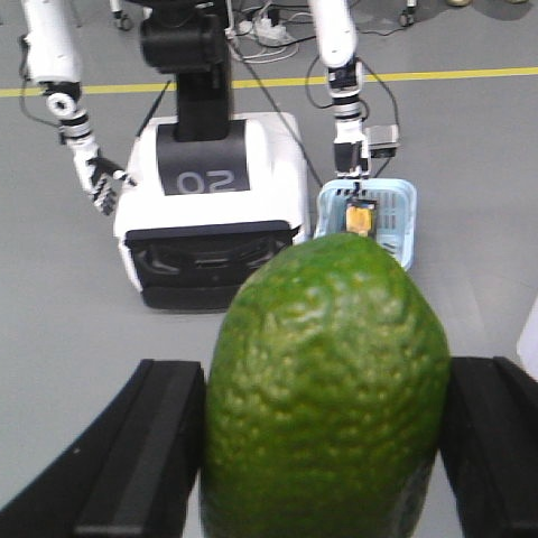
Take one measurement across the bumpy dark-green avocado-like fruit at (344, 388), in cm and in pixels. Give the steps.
Physical span: about 4.9 cm
Edge pixels: (209, 381), (445, 394)
Span in the image = sqrt((445 - 209)^2 + (394 - 381)^2) = 236 px
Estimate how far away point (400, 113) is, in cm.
211.6
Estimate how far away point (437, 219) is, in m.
1.700
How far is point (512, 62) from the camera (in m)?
2.343
